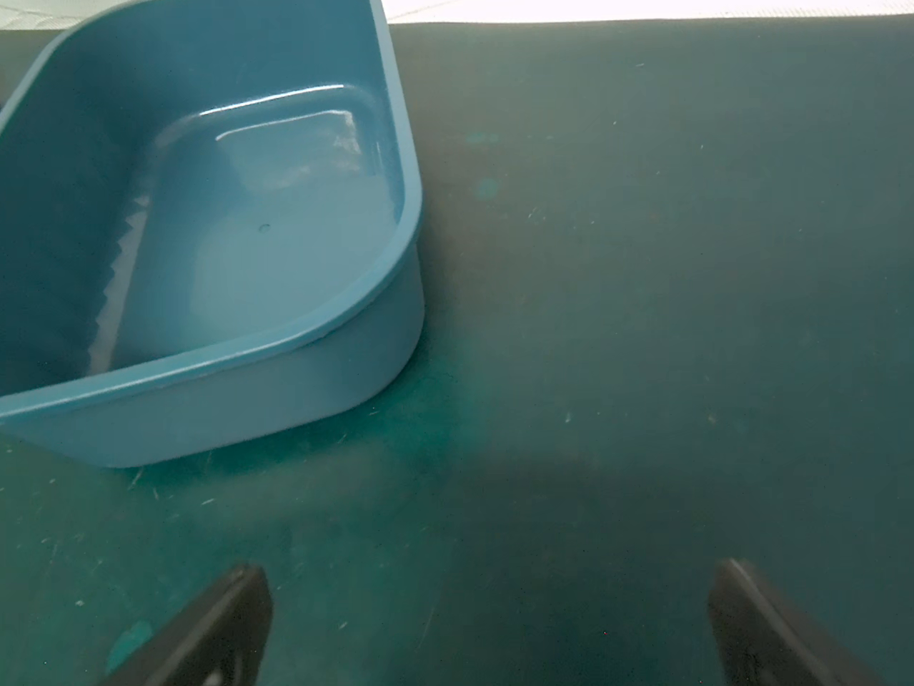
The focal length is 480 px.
Q1. fingertips to the blue storage box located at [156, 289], forward component along the gripper's pointing direction only?
A1. 14.6 cm.

Q2. Where's the blue storage box relative to the claw, left or right?
A2. Left.

